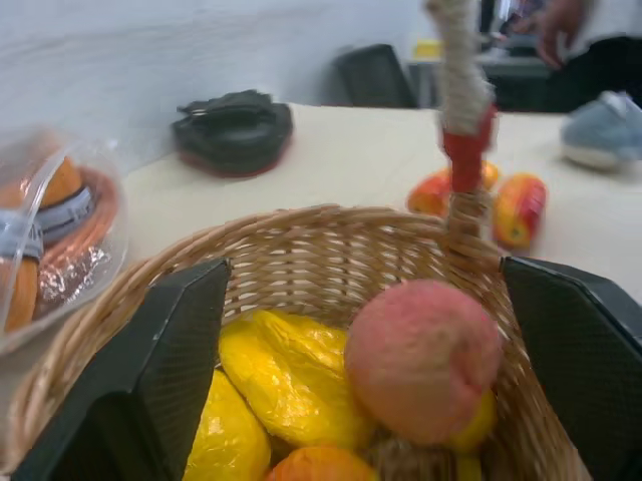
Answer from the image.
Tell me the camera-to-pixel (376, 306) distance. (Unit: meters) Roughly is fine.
approx. 0.18 m

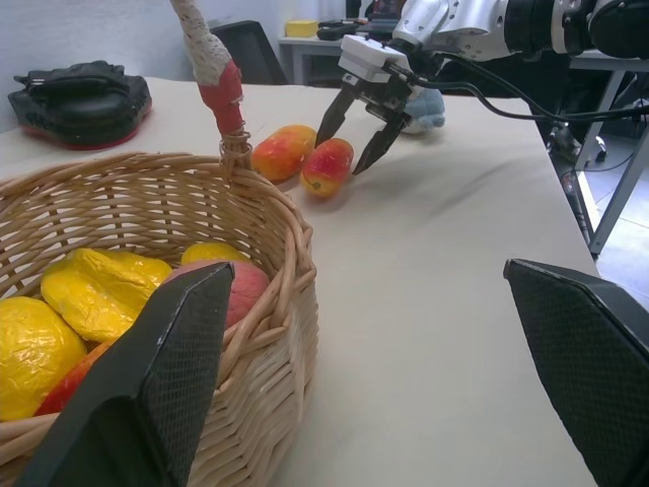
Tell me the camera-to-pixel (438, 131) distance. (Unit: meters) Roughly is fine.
approx. 0.58 m

